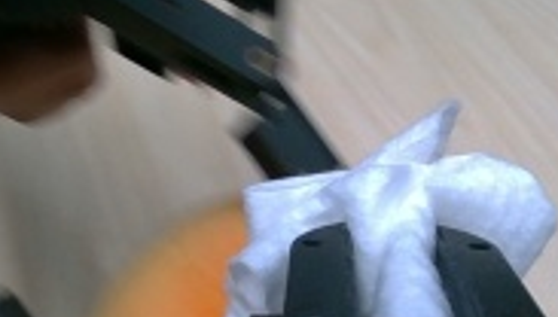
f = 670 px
Check whether the distance from the camera to the spot at pixel x=233, y=108 exceeds 19 centimetres.
Yes.

distance the spot at pixel x=333, y=315 and the spot at pixel x=339, y=242
Roughly is fine. Spell it out.
Two centimetres.

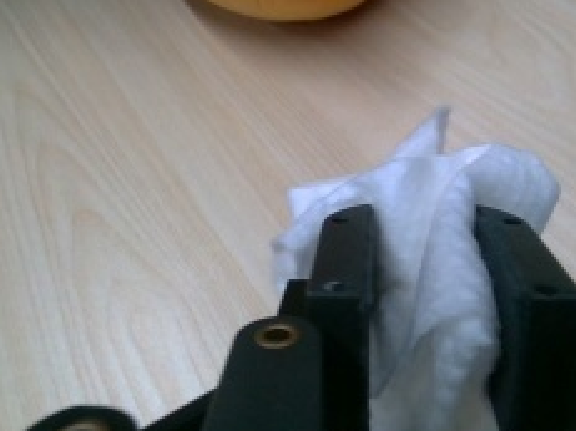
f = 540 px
Check whether the distance from the camera to the spot at pixel x=360, y=13 exceeds 10 centimetres.
Yes.

distance the spot at pixel x=53, y=367 and the spot at pixel x=258, y=46
Roughly is fine. Spell it out.
Fifteen centimetres.

